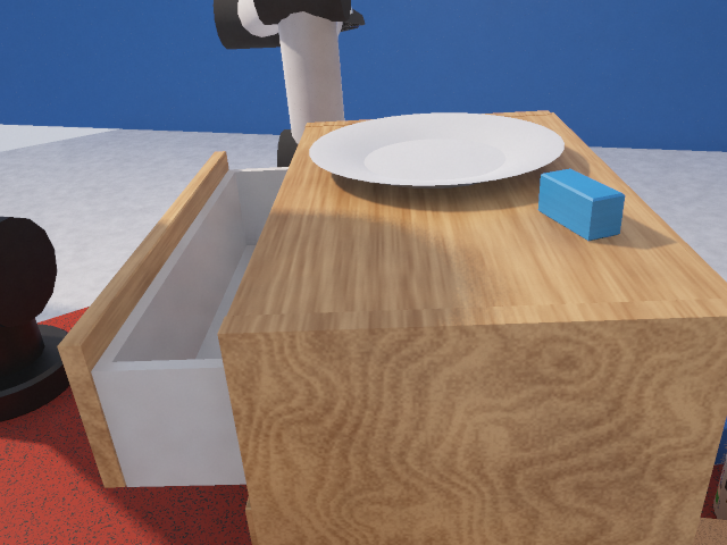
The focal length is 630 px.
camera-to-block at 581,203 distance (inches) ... 13.7
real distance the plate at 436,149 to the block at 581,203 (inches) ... 7.1
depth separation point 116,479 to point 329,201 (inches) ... 2.7
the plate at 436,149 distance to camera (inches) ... 19.9
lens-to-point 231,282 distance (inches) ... 22.8
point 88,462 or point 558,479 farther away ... point 88,462
